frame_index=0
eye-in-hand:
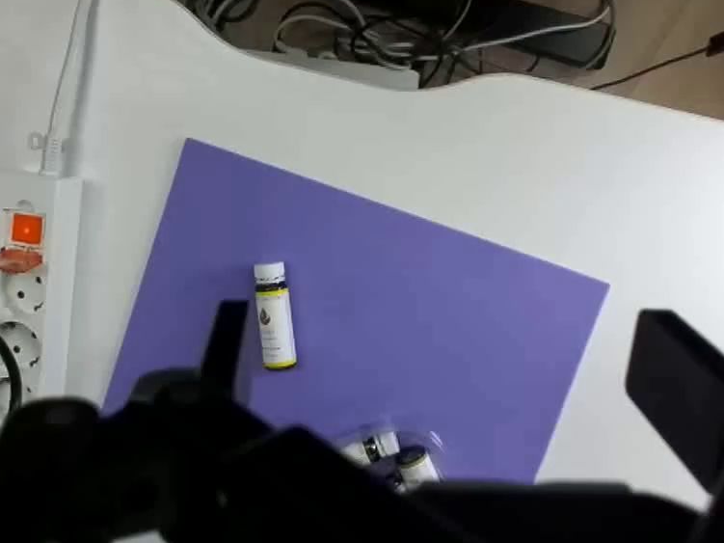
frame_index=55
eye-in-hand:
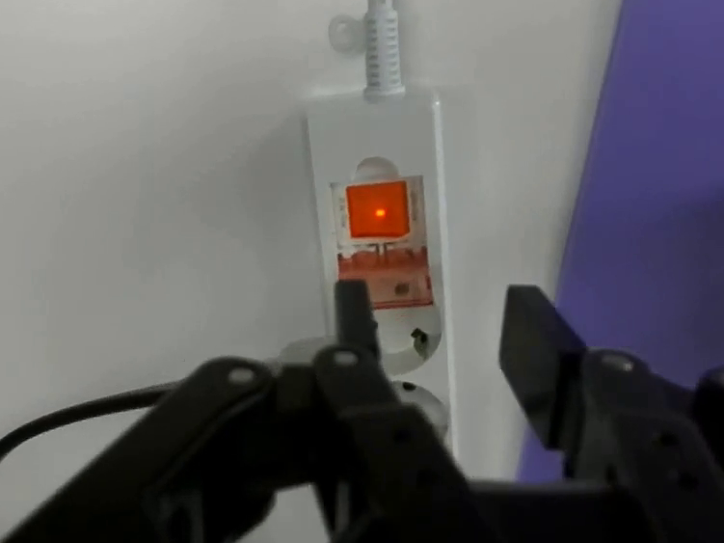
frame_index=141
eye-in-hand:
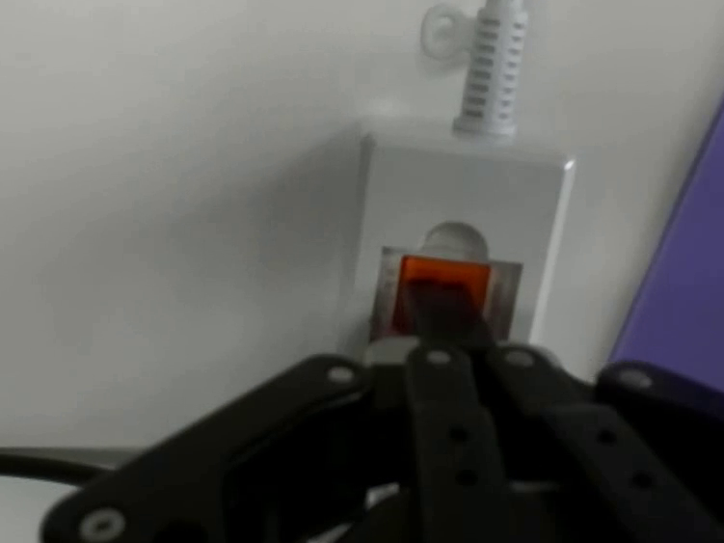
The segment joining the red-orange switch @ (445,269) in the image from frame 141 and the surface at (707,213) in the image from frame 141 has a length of 8.5 centimetres.
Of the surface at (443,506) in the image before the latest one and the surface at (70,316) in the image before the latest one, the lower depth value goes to the surface at (443,506) in the image before the latest one.
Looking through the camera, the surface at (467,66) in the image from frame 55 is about 27.5 centimetres away.
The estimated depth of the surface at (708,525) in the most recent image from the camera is 8.2 centimetres.
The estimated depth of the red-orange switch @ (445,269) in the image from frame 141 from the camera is 16.9 centimetres.
